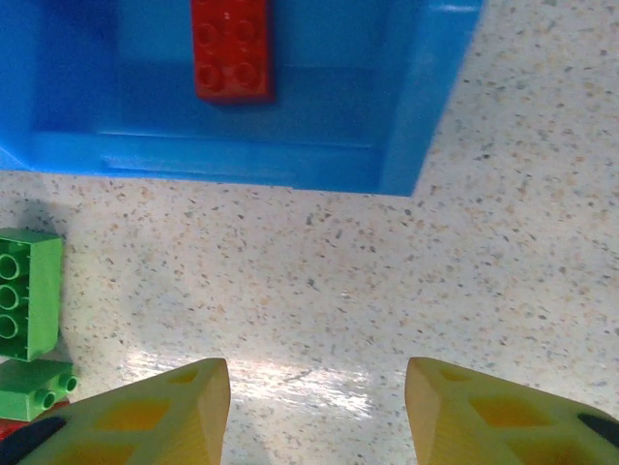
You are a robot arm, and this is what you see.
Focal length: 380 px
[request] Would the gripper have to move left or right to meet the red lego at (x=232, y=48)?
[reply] Left.
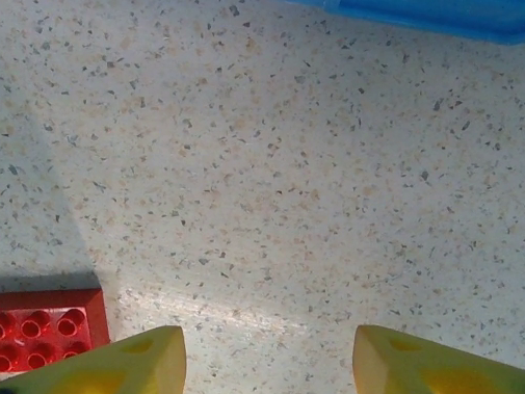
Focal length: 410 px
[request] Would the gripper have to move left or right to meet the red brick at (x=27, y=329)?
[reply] Left.
